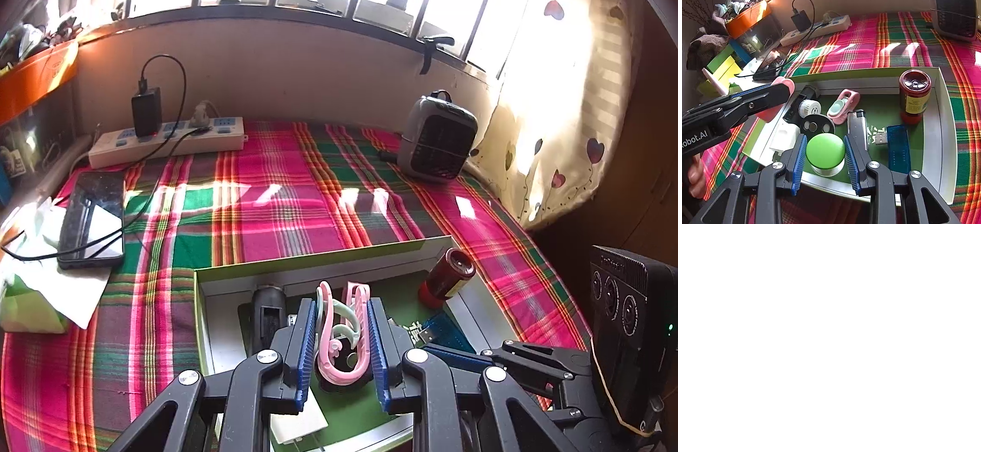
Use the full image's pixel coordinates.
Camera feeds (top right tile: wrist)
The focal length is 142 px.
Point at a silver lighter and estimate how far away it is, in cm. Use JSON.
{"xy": [857, 125], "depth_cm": 15.5}
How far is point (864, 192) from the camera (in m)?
0.065
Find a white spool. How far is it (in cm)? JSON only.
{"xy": [810, 107], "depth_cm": 18.2}
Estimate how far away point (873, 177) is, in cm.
7.1
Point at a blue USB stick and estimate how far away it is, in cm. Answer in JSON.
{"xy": [897, 146], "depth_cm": 11.8}
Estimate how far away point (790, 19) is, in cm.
54.7
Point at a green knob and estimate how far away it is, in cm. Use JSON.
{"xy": [826, 150], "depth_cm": 11.1}
